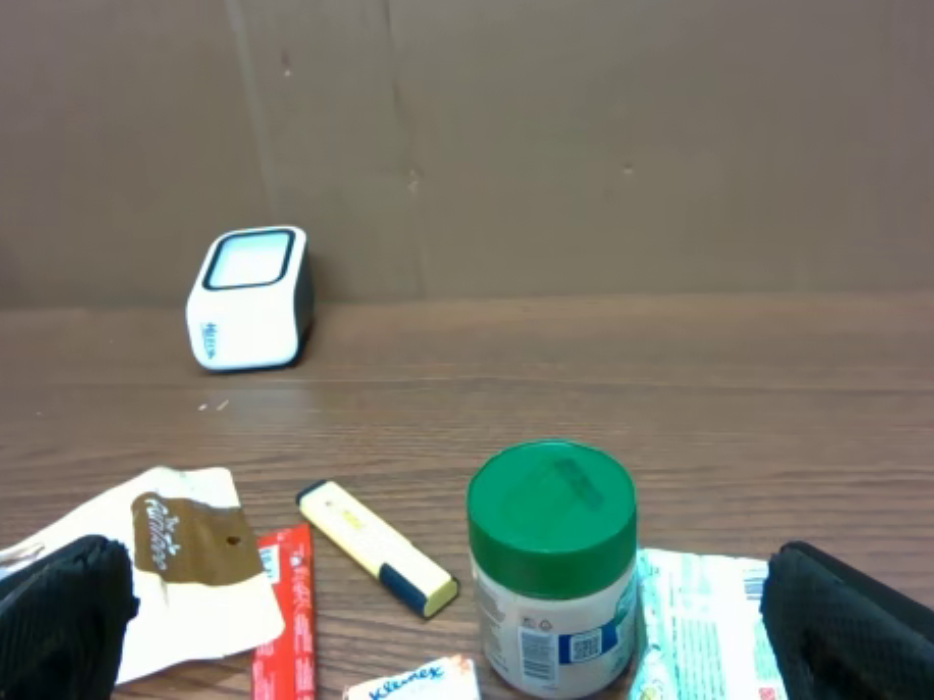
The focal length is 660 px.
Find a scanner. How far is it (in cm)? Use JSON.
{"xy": [249, 296], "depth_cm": 53.2}
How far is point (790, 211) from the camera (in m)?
0.556
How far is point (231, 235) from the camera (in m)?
0.604
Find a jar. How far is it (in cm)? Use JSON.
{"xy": [553, 568], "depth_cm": 22.7}
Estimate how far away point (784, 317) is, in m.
0.541
